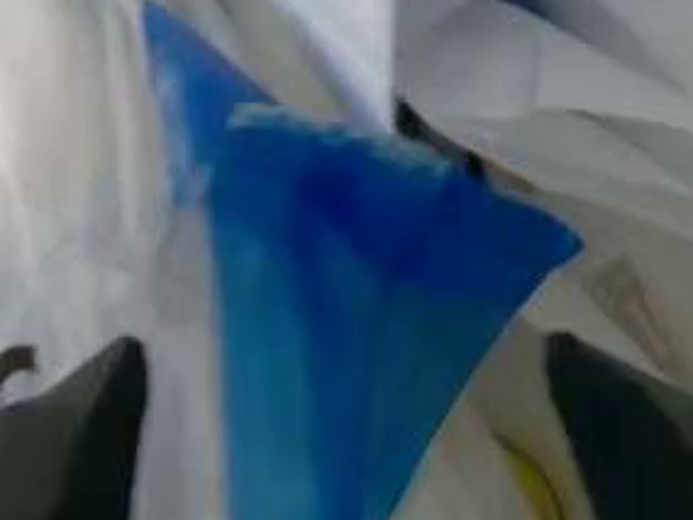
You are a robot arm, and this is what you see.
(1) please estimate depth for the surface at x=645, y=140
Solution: 6.5 inches
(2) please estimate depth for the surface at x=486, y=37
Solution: 6.7 inches
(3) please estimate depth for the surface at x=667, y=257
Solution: 7.4 inches
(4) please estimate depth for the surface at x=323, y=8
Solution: 6.2 inches
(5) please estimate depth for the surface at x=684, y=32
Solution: 7.5 inches
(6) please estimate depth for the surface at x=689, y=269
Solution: 7.3 inches
